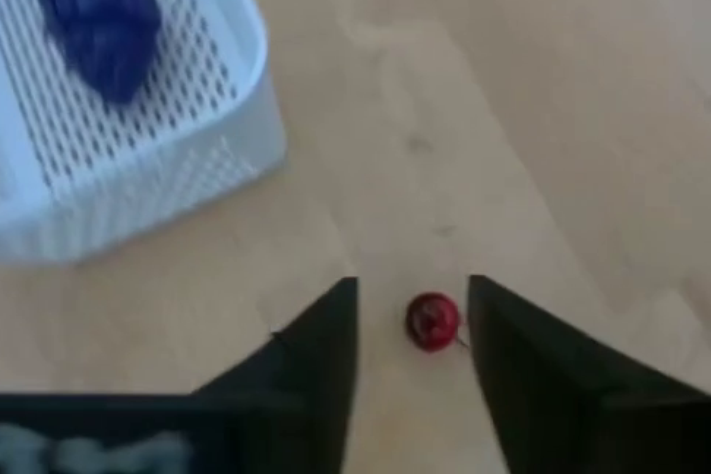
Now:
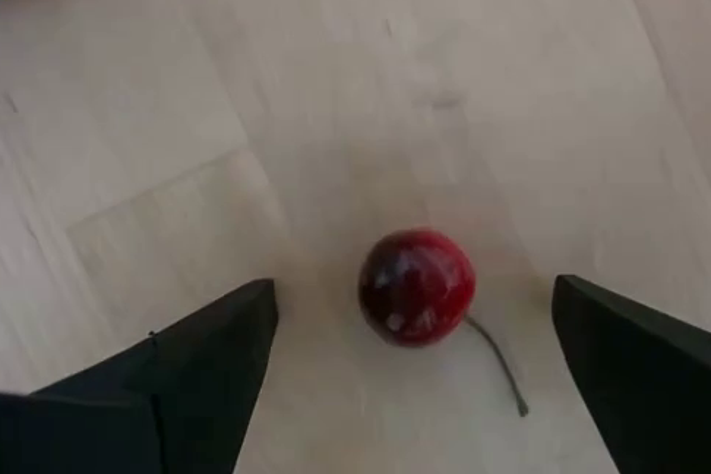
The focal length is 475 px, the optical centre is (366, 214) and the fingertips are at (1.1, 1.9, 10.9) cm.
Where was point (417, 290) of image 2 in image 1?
[432, 320]
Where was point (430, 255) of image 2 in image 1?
[438, 303]
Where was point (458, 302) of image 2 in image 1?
[452, 325]
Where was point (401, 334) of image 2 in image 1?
[426, 343]
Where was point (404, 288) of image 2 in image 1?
[426, 320]
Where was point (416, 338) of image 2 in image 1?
[432, 344]
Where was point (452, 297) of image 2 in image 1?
[449, 323]
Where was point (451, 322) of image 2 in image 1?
[450, 337]
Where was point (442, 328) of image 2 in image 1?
[446, 340]
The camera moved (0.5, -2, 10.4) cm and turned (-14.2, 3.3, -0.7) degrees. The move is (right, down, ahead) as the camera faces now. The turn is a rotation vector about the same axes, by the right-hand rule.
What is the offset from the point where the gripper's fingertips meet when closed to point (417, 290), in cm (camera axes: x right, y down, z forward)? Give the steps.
In image 1: (432, 320)
Lens distortion: small
With the camera's turn undone = (432, 320) rotated by (14.2, -3.3, 0.7) degrees = (402, 201)
Shift in y = 201 - 290 = -89 px
Pixels from centre = 201 - 214 = -13 px
Depth = (focal length * move down - pixels from centre * move ahead) / shift = (475 * (-2) - (-13) * 10.4) / (-89) = (-950 - (-135.2)) / (-89) = -814.8 / (-89) = 9.2 cm
Right of the camera = (x - centre x) * depth / focal length = (417 - 366) * 9.2 / 475 = 1.0 cm
Down from the camera = (y - centre y) * depth / focal length = (290 - 214) * 9.2 / 475 = 1.5 cm
From the fingertips = (right, down, depth) - fingertips = (1.0, 1.5, 9.2) - (1.1, 1.9, 10.9) = (-0.1, -0.4, -1.7) cm
Between the fingers? yes
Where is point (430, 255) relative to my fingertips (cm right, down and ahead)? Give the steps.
In image 1: (438, 303)
Lens distortion: small
With the camera's turn undone = (438, 303) rotated by (14.2, -3.3, 0.7) degrees = (409, 185)
Shift in y = 185 - 255 = -70 px
Pixels from centre = 185 - 214 = -29 px
Depth = (focal length * move down - pixels from centre * move ahead) / shift = (475 * (-2) - (-29) * 10.4) / (-70) = (-950 - (-301.6)) / (-70) = -648.4 / (-70) = 9.3 cm
Right of the camera = (x - centre x) * depth / focal length = (430 - 366) * 9.3 / 475 = 1.3 cm
Down from the camera = (y - centre y) * depth / focal length = (255 - 214) * 9.3 / 475 = 0.8 cm
From the fingertips = (right, down, depth) - fingertips = (1.3, 0.8, 9.3) - (1.1, 1.9, 10.9) = (0.2, -1.1, -1.6) cm
Between the fingers? maybe
